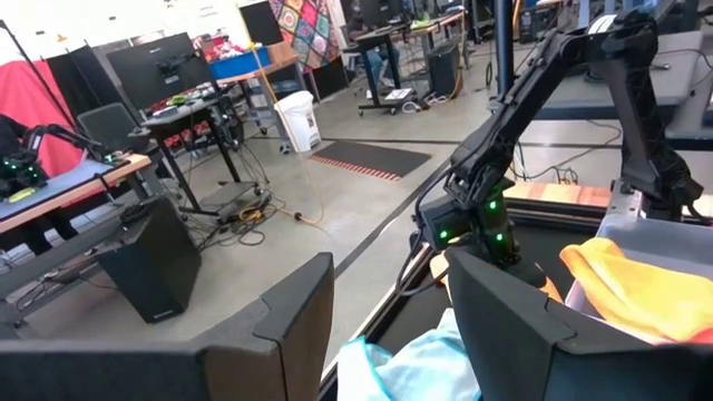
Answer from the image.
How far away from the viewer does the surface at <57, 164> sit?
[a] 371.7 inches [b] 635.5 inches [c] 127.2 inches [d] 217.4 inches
[c] 127.2 inches
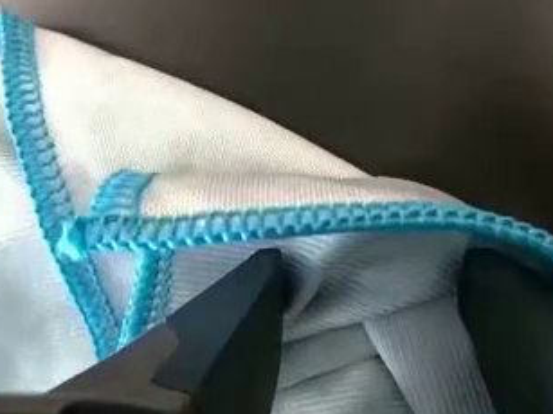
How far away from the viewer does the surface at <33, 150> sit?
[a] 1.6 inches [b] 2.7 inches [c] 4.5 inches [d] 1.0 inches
[c] 4.5 inches
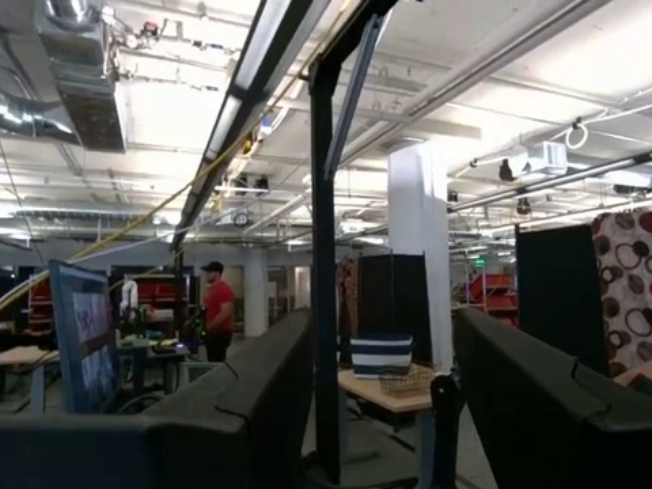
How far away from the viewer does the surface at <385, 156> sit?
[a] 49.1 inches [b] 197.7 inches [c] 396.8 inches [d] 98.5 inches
[b] 197.7 inches
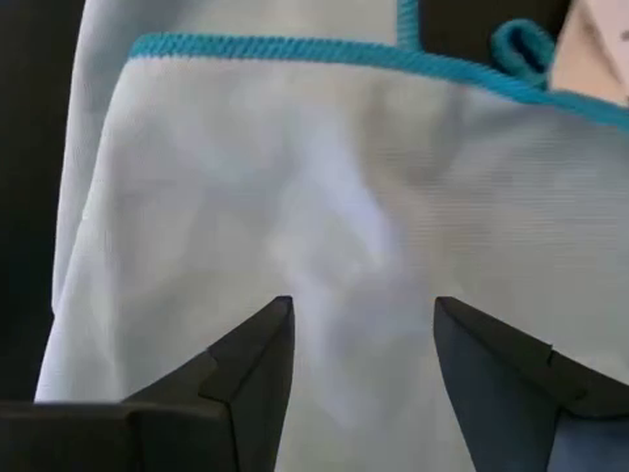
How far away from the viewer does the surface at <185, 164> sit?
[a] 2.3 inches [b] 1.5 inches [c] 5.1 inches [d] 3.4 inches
[c] 5.1 inches
